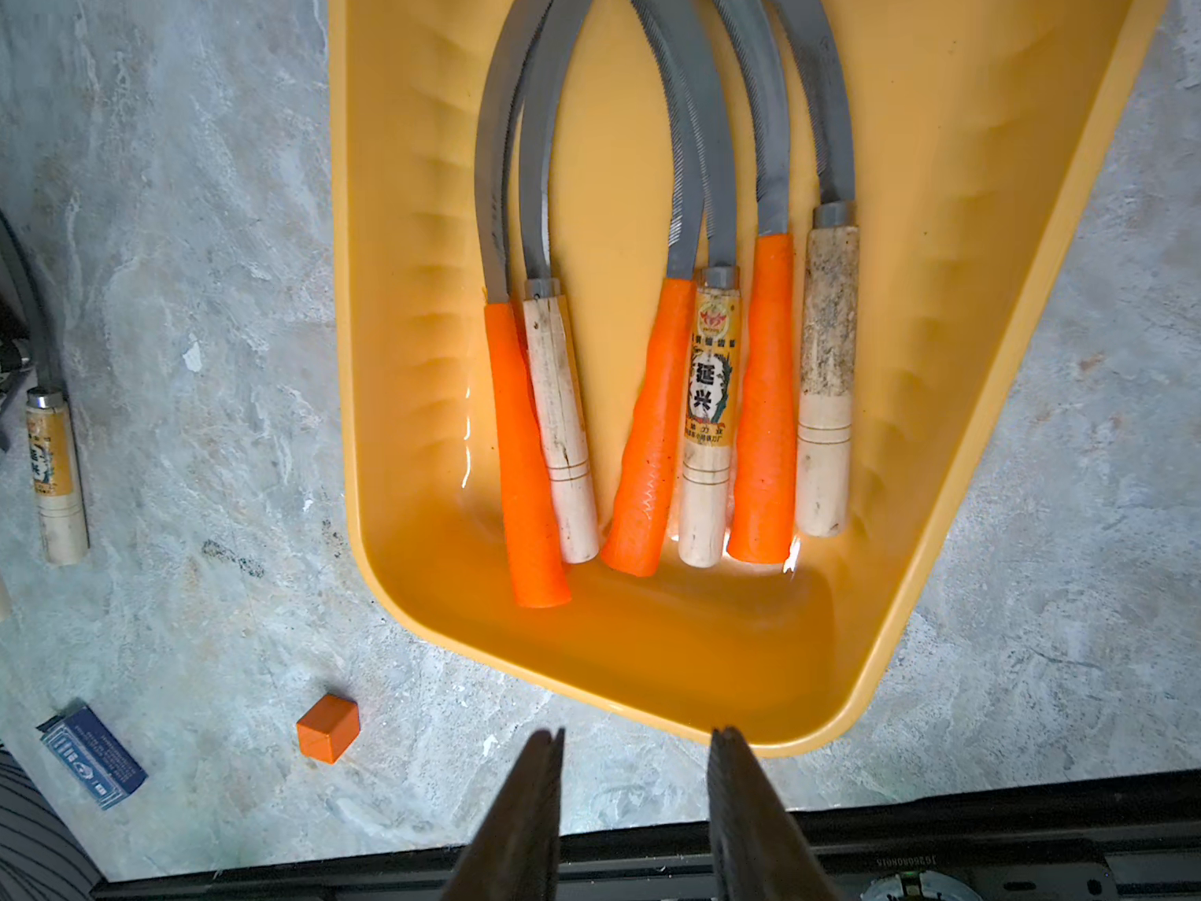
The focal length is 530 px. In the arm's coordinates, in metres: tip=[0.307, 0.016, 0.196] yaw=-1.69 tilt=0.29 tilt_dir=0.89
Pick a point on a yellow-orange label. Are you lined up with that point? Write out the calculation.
Yellow-orange label: pixel (718, 318)
Spot straight below the gripper: (714, 460)
Error right in the picture ≈ -0.001 m
Error up in the picture ≈ 0.060 m
Picture right, in the arm's axes = (cos(yaw), sin(yaw)) = (cos(-1.69), sin(-1.69)) = (-0.119, -0.993)
Picture up, in the arm's axes = (-sin(yaw), cos(yaw)) = (0.993, -0.119)
Move = error right · picture right + error up · picture up = -0.001 · (-0.119, -0.993) + 0.060 · (0.993, -0.119) = (0.060, -0.006) m
Target = tip + move = (0.307, 0.016) + (0.060, -0.006) = (0.367, 0.010) m
Length of the move = √(0.060² + (-0.006)²) = 0.060 m
Lined up (within 0.02 m)? 0.060 ≥ 0.02, so no
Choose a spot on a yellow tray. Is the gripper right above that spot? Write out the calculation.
Yellow tray: pixel (991, 82)
Spot straight below the gripper: (714, 460)
Error right in the picture ≈ 0.092 m
Error up in the picture ≈ 0.141 m
Picture right, in the arm's axes = (cos(yaw), sin(yaw)) = (cos(-1.69), sin(-1.69)) = (-0.119, -0.993)
Picture up, in the arm's axes = (-sin(yaw), cos(yaw)) = (0.993, -0.119)
Move = error right · picture right + error up · picture up = 0.092 · (-0.119, -0.993) + 0.141 · (0.993, -0.119) = (0.129, -0.108) m
Target = tip + move = (0.307, 0.016) + (0.129, -0.108) = (0.436, -0.092) m
Length of the move = √(0.129² + (-0.108)²) = 0.168 m
Lined up (within 0.02 m)? 0.168 ≥ 0.02, so no
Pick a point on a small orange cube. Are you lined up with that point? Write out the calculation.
Small orange cube: pixel (330, 725)
Spot straight below the gripper: (714, 460)
Error right in the picture ≈ -0.271 m
Error up in the picture ≈ -0.220 m
Picture right, in the arm's axes = (cos(yaw), sin(yaw)) = (cos(-1.69), sin(-1.69)) = (-0.119, -0.993)
Picture up, in the arm's axes = (-sin(yaw), cos(yaw)) = (0.993, -0.119)
Move = error right · picture right + error up · picture up = -0.271 · (-0.119, -0.993) + (-0.220) · (0.993, -0.119) = (-0.186, 0.295) m
Target = tip + move = (0.307, 0.016) + (-0.186, 0.295) = (0.121, 0.311) m
Length of the move = √((-0.186)² + 0.295²) = 0.349 m
Lined up (within 0.02 m)? 0.349 ≥ 0.02, so no
